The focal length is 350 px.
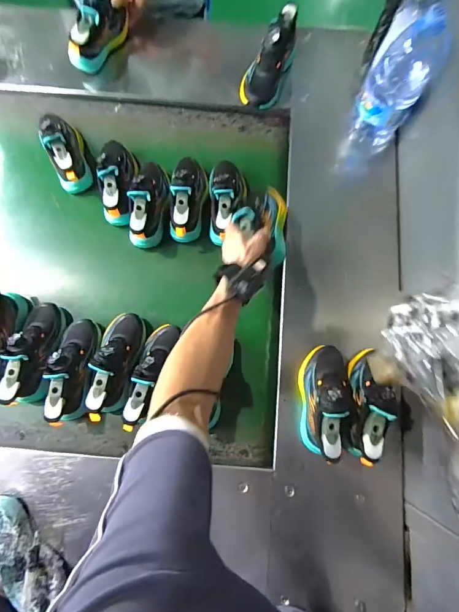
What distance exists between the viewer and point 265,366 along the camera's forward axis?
2.386ft

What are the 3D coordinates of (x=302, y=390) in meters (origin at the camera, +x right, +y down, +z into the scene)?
(0.138, 0.160, 0.654)

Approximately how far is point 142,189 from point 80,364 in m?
0.352

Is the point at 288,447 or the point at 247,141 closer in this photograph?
the point at 288,447

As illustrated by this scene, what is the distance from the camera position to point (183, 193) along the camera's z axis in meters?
0.693

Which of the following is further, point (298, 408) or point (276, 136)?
point (276, 136)

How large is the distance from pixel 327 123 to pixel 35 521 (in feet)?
4.414

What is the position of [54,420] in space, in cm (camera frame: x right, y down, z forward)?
(-30.4, 20.1, 60.5)

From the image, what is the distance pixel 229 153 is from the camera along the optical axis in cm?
83.1

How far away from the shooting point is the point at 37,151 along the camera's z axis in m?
0.752

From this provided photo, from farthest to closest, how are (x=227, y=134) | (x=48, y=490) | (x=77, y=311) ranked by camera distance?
(x=227, y=134), (x=77, y=311), (x=48, y=490)

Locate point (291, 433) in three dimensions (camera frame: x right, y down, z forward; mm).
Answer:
(118, 242, 655)

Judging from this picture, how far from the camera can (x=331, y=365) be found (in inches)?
25.37

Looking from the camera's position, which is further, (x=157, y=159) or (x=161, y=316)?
(x=157, y=159)

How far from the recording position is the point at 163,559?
213mm

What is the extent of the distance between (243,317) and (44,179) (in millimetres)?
532

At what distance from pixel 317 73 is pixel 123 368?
43.66 inches

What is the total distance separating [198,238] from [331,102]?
783mm

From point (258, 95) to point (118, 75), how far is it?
0.378 m

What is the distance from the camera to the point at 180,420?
0.335 m

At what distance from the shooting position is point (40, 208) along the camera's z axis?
0.778 meters

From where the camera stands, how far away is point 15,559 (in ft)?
1.959

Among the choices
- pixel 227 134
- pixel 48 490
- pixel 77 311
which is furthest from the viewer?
pixel 227 134
